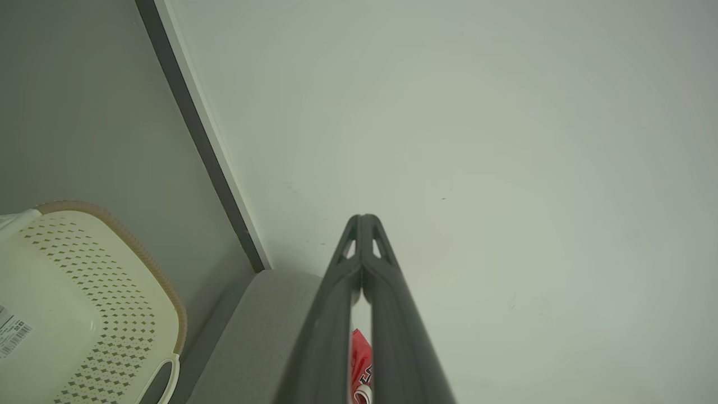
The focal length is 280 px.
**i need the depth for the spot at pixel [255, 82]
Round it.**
The spot at pixel [255, 82] is at a depth of 21 in.

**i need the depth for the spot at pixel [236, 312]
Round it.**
The spot at pixel [236, 312] is at a depth of 25 in.

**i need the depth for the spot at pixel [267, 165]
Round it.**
The spot at pixel [267, 165] is at a depth of 25 in.

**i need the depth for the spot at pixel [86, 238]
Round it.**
The spot at pixel [86, 238] is at a depth of 12 in.

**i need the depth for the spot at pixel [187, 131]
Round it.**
The spot at pixel [187, 131] is at a depth of 24 in.

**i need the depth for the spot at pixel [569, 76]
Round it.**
The spot at pixel [569, 76] is at a depth of 17 in.

